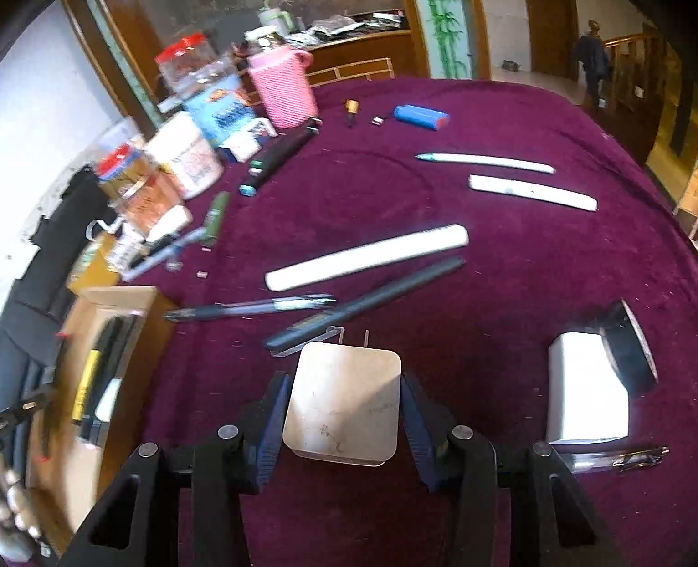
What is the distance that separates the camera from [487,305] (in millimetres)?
160

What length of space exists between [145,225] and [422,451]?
0.385 metres

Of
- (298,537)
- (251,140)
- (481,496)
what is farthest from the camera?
(251,140)

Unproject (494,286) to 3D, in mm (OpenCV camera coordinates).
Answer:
(95, 0, 167)

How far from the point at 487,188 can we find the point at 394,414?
20.6 cm

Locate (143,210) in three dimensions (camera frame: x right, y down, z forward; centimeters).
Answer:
(-25.9, -9.9, 27.7)

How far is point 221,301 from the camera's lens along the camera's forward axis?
214 millimetres

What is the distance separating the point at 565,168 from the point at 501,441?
286mm

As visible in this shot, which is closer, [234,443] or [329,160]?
[234,443]

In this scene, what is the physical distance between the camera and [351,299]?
0.609 ft

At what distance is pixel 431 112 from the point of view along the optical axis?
0.305m

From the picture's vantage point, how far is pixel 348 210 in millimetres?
241

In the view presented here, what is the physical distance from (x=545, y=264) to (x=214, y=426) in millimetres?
255

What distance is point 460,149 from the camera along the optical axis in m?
0.267

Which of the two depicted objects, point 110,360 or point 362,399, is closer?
point 362,399

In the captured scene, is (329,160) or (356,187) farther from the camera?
(329,160)

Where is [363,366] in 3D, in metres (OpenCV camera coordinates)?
(0.006, 0.034, 0.113)

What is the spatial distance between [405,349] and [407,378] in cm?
5.3

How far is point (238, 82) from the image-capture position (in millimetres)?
331

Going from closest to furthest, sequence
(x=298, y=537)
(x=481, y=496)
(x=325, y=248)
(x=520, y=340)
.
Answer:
(x=481, y=496) → (x=298, y=537) → (x=520, y=340) → (x=325, y=248)

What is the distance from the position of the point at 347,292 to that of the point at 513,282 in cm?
11.4

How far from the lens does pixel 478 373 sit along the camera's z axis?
0.453ft

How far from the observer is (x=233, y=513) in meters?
0.043
